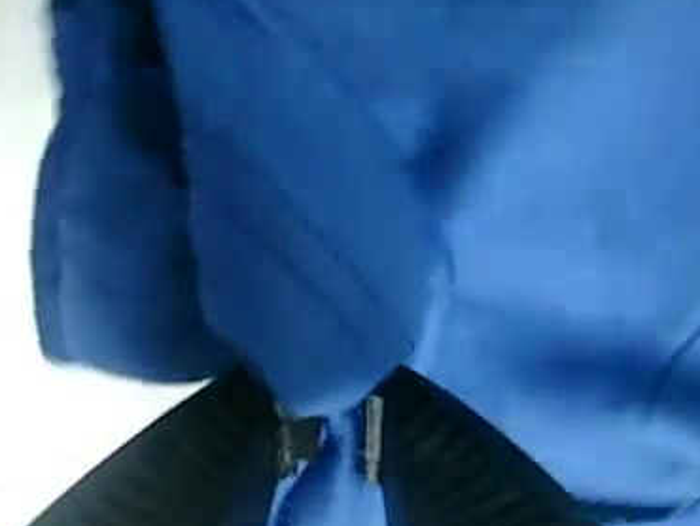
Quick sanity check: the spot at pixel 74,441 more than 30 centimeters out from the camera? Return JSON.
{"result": false}

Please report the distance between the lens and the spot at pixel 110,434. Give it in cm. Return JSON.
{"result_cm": 19}

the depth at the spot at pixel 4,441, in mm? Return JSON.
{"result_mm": 193}

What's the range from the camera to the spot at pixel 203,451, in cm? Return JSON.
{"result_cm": 11}

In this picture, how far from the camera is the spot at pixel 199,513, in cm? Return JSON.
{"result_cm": 10}

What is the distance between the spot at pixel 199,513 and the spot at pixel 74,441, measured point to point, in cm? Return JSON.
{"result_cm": 11}

